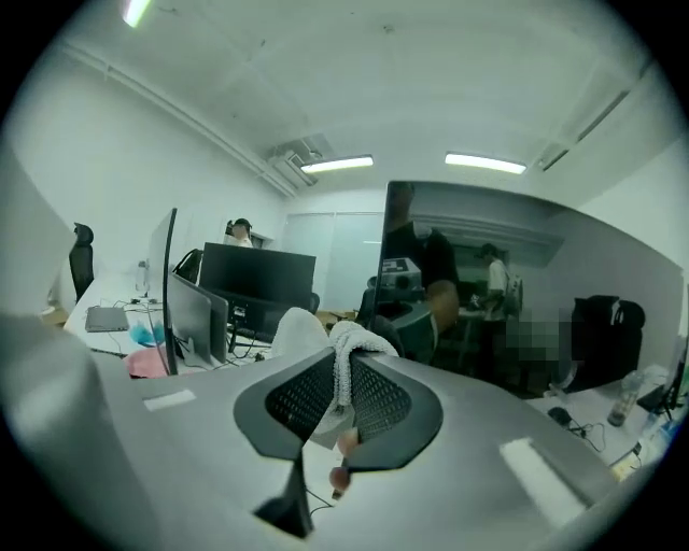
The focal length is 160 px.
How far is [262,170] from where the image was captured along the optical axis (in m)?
2.441

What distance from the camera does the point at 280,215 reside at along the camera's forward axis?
11.503 feet

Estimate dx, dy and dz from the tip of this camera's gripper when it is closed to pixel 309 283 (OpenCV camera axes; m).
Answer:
(-0.144, 0.006, 0.585)

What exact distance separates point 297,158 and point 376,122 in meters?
1.471

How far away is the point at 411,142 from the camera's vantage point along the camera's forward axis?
2376 millimetres

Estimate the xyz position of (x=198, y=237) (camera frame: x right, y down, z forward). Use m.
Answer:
(-2.211, -0.495, 1.959)

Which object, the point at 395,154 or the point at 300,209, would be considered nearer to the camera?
the point at 395,154

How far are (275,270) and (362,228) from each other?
232.1cm

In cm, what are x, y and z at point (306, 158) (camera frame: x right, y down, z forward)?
(-82.9, -241.2, 308.6)

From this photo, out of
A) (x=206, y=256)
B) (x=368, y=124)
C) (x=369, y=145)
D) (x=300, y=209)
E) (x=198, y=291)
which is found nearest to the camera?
(x=198, y=291)

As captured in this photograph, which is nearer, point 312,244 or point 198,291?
point 198,291

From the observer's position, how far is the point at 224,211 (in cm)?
229.9

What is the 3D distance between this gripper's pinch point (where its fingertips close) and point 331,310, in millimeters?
2810

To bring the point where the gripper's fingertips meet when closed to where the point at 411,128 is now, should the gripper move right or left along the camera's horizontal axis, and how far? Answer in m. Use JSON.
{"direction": "right", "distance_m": 1.114}

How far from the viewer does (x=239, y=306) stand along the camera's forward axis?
65.2 cm

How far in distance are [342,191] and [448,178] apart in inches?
77.38

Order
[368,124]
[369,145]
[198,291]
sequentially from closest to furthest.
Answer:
[198,291] → [368,124] → [369,145]

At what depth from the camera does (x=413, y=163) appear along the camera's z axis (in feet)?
8.408

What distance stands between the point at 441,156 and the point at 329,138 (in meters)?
2.111

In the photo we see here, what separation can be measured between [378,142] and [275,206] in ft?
8.251

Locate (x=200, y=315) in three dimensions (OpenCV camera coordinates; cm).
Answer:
(-50.5, 16.2, 45.2)

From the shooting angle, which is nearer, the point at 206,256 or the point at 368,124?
the point at 206,256

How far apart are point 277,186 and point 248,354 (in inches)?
128.70

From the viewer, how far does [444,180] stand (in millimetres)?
2366

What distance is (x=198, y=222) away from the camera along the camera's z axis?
1920 mm

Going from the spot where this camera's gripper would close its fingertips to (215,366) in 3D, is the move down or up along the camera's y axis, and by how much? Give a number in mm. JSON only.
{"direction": "down", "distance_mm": 294}

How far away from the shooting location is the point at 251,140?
2.350 metres
